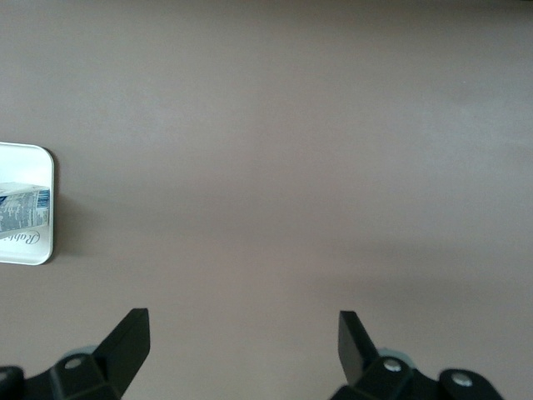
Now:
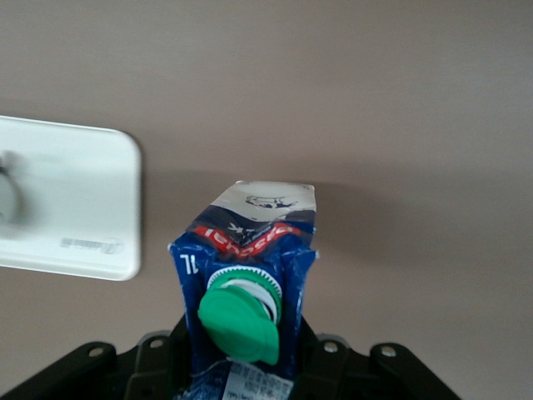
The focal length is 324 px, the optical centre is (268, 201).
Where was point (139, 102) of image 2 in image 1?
[55, 127]
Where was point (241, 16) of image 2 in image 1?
[123, 70]
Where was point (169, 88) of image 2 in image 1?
[76, 118]
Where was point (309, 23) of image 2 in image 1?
[167, 73]
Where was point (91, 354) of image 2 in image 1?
on the gripper
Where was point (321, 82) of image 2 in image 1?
[178, 111]
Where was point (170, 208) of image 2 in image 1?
[77, 205]
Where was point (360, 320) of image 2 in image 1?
[228, 293]
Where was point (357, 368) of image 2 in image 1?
on the gripper
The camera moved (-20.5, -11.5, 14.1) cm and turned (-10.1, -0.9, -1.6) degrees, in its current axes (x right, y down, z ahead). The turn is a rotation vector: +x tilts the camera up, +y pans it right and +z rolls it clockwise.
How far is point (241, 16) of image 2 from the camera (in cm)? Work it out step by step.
In image 1: (123, 70)
Lens distortion: small
Without the rotation = (123, 70) rotated by (10.1, 0.9, 1.6) degrees = (120, -6)
Parallax in x = 120 - 241 = -121 px
Pixels from centre = 120 - 268 = -148 px
Depth = (focal length × move right - pixels from centre × move ahead) / parallax = (324 × (-20.5) - (-148) × 14.1) / (-121) = (-6642 - (-2086.8)) / (-121) = -4555.2 / (-121) = 37.6 cm
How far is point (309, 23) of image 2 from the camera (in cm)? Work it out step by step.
In image 1: (167, 73)
Lens distortion: small
Without the rotation = (167, 73) rotated by (10.1, 0.9, 1.6) degrees = (168, -1)
Parallax in x = 168 - 309 = -141 px
Pixels from centre = 168 - 268 = -100 px
Depth = (focal length × move right - pixels from centre × move ahead) / parallax = (324 × (-20.5) - (-100) × 14.1) / (-141) = (-6642 - (-1410)) / (-141) = -5232 / (-141) = 37.1 cm
